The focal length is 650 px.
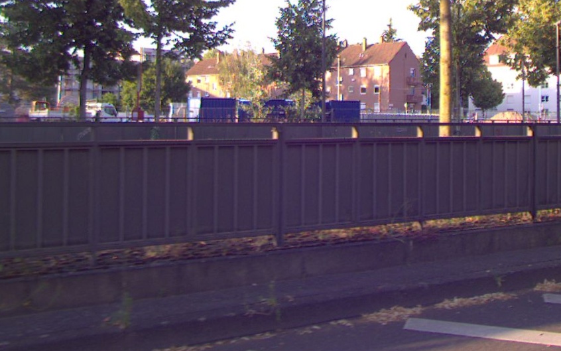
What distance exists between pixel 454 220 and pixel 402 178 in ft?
2.74

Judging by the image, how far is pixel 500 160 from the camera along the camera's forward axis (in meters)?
6.33

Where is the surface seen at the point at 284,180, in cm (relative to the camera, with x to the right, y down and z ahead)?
(4, 3, 530)

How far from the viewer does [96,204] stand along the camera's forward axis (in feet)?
15.4

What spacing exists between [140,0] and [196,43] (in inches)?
68.1

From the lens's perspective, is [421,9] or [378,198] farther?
[421,9]

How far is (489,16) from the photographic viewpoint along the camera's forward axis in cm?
2033

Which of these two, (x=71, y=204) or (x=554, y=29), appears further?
(x=554, y=29)

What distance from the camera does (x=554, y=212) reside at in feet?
22.0

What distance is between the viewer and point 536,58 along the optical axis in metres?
38.3

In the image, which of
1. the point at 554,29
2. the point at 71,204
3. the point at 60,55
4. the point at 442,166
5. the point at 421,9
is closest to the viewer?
the point at 71,204

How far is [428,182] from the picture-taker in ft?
19.5

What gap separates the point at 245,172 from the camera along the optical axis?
514cm

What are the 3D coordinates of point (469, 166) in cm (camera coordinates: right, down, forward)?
(180, -8, 615)

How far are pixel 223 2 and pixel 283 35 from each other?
542 inches

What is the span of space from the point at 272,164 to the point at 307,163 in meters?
0.32

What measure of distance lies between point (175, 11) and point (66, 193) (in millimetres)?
12141

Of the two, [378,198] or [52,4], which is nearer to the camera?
[378,198]

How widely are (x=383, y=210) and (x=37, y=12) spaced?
23.2 m

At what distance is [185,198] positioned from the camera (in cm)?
499

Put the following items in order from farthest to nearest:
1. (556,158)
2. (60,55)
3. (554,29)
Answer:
(554,29)
(60,55)
(556,158)

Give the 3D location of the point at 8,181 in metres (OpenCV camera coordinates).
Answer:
(-1.75, 0.03, 4.42)

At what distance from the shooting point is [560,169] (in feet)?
22.0
